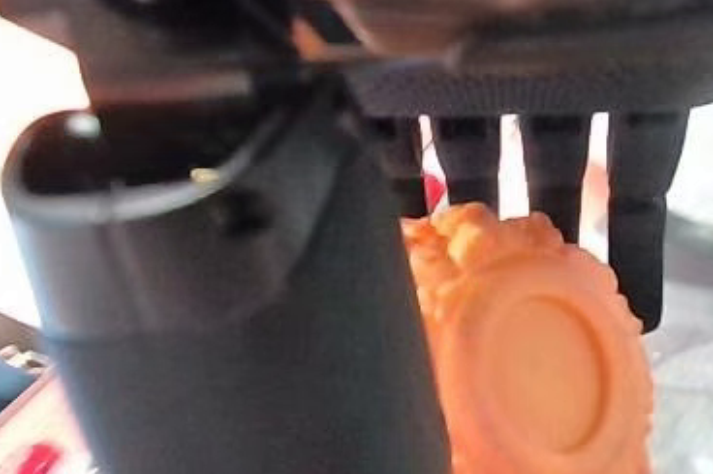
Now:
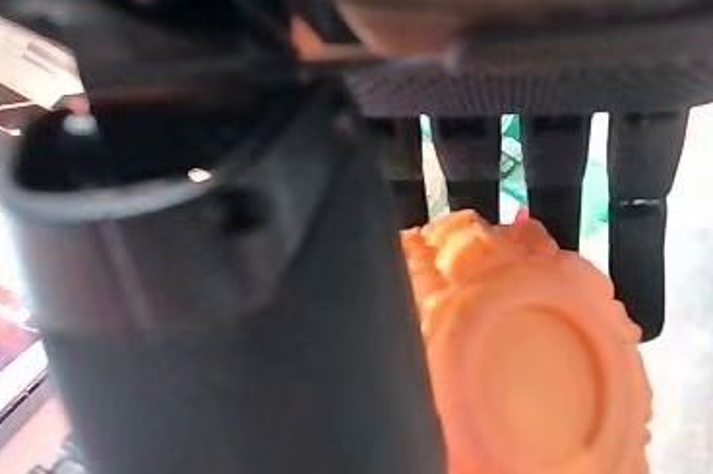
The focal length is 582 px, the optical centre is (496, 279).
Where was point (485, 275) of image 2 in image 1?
moved
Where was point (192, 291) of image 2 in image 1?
on the gripper
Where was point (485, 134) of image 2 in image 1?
on the gripper
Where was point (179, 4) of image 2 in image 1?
on the gripper
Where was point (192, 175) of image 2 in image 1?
on the gripper
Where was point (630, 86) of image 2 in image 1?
on the gripper
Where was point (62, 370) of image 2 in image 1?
on the gripper
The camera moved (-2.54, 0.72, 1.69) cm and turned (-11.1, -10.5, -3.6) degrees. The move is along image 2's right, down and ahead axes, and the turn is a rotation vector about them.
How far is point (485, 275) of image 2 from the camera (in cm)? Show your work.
Match in image 1: it moved, so can't triangulate
Estimated depth: about 9.8 cm
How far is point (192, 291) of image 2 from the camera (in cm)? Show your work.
Match in image 1: it moves with the camera, so can't triangulate
Estimated depth: about 4.3 cm
